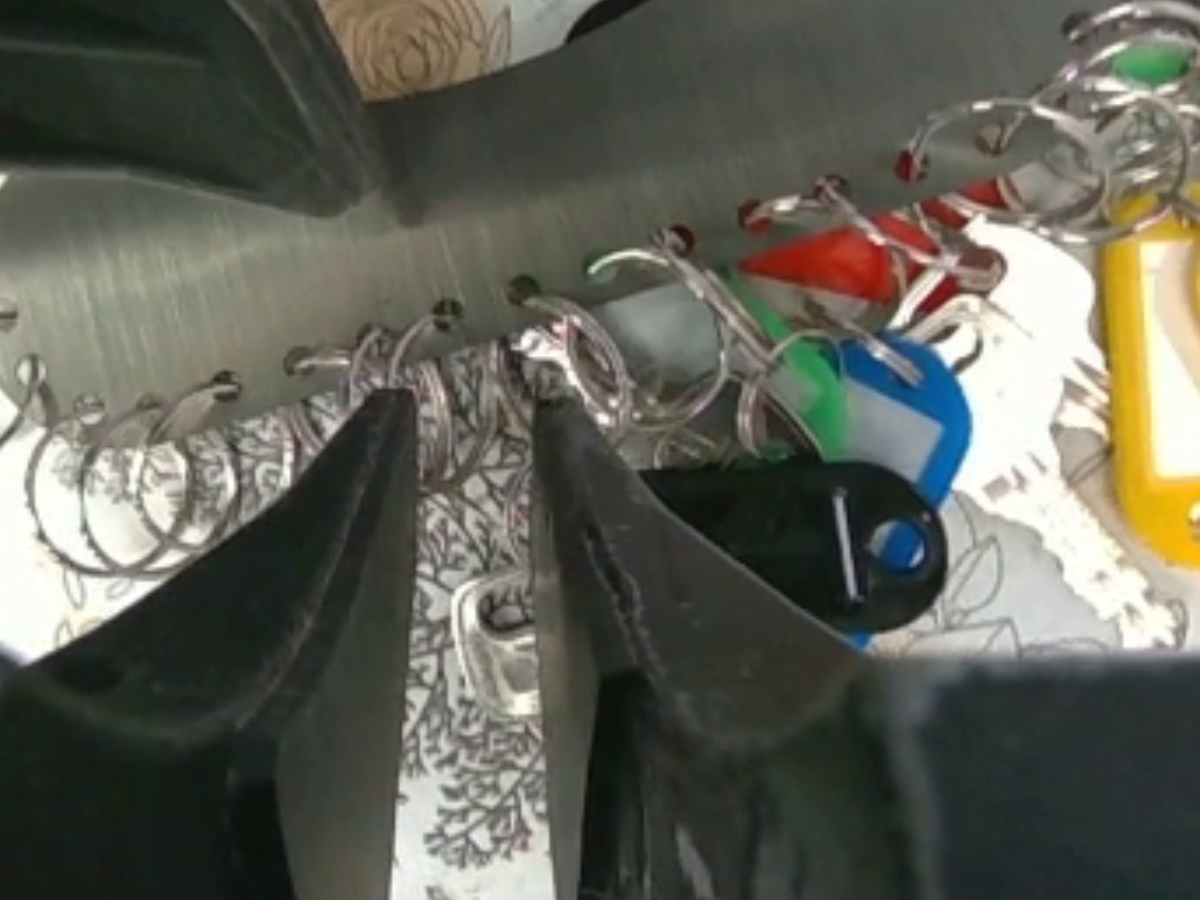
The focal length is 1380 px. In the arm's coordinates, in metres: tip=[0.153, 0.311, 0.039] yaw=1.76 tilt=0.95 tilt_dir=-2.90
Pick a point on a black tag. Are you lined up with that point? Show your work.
Black tag: at (816, 544)
Going straight down, the gripper lands at: (493, 420)
Offset right in the picture ≈ 0.040 m
Offset up in the picture ≈ -0.015 m
Picture right, in the arm's axes = (cos(yaw), sin(yaw)) = (cos(1.76), sin(1.76)) = (-0.188, 0.982)
Picture up, in the arm's axes = (-sin(yaw), cos(yaw)) = (-0.982, -0.188)
Move = offset right × picture right + offset up × picture up = 0.040 × (-0.188, 0.982) + (-0.015) × (-0.982, -0.188) = (0.007, 0.042) m
New position = tip + move = (0.153, 0.311) + (0.007, 0.042) = (0.160, 0.353) m
Length of the move = √(0.007² + 0.042²) = 0.043 m
Lined up (within 0.02 m)? 0.043 ≥ 0.02, so no
